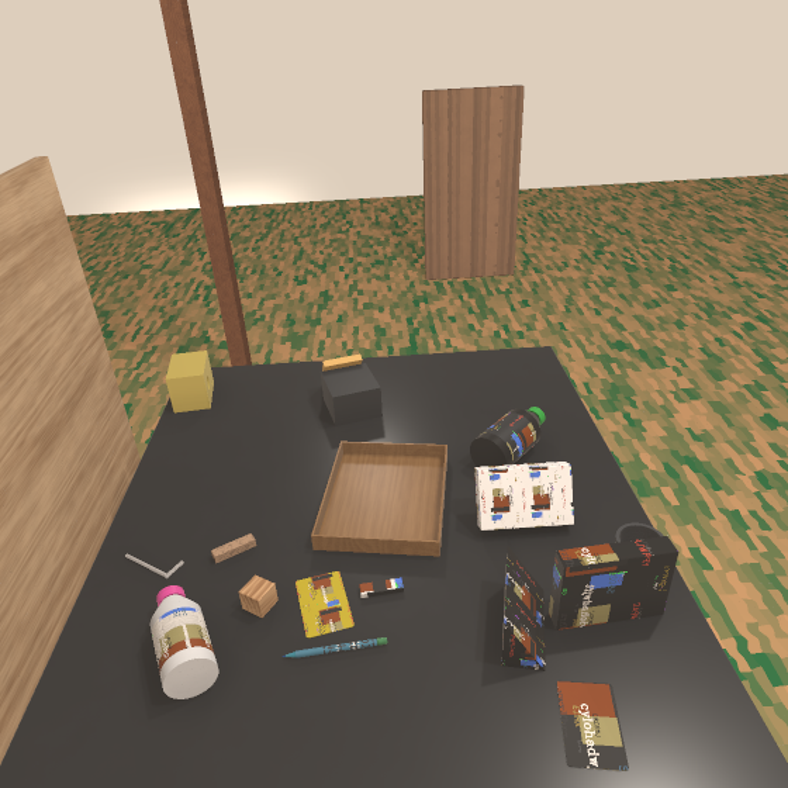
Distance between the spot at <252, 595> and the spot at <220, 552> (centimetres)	10.6
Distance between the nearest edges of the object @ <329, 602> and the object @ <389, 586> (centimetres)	1.6
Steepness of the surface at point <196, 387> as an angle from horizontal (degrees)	90
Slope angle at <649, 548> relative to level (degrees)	2
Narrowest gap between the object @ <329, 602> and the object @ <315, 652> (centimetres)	1.8
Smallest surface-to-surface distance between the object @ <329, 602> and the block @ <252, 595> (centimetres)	2.3
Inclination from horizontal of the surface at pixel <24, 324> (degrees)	90
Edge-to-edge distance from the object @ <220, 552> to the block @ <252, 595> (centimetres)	7.3
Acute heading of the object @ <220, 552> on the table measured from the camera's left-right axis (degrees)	32
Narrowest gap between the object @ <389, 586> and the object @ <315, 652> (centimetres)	6.2
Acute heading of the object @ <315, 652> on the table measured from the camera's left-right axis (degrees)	9
